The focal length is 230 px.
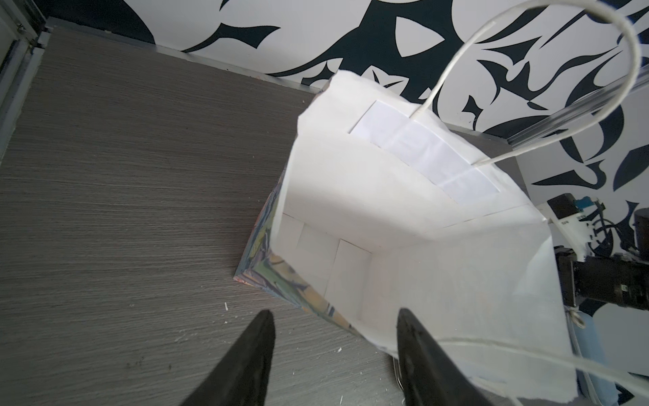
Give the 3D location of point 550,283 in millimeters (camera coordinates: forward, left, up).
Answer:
(170, -167, -63)

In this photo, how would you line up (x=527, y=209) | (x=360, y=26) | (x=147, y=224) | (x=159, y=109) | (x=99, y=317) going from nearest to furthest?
1. (x=527, y=209)
2. (x=99, y=317)
3. (x=147, y=224)
4. (x=159, y=109)
5. (x=360, y=26)

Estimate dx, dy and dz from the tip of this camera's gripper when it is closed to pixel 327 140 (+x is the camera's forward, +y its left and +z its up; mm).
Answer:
(106, 2, 96)

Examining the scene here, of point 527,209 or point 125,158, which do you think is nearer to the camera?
point 527,209

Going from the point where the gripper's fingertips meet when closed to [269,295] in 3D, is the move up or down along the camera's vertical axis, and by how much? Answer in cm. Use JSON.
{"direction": "down", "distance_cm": 8.6}

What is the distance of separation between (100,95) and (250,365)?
1.433ft

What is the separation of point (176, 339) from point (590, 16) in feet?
2.777

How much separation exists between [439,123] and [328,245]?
25.9 centimetres

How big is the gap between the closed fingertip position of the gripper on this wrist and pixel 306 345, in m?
0.280

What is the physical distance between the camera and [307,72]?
47.4 centimetres

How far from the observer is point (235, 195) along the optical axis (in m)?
0.353

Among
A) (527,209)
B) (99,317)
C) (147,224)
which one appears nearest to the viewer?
(527,209)

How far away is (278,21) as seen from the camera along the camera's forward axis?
0.385 m

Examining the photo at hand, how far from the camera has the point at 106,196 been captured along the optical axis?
0.945 feet

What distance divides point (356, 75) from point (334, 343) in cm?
34.4

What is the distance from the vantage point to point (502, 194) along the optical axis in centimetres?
19.0

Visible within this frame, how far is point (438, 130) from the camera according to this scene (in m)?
0.172

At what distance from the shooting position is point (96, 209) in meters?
0.280

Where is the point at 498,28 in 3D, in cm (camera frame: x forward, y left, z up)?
(43.4, -32.4, 30.0)

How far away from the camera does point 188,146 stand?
348 mm

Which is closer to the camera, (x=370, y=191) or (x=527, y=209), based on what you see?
(x=527, y=209)

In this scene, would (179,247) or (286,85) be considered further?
(286,85)

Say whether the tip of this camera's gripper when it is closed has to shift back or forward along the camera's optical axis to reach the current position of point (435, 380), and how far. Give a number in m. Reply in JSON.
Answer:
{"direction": "back", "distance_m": 0.033}

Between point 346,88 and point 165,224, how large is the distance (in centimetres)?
29.7

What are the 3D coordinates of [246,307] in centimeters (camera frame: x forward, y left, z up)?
(31.1, 11.6, -14.5)

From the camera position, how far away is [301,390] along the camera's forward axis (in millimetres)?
306

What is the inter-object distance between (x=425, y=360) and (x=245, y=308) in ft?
0.987
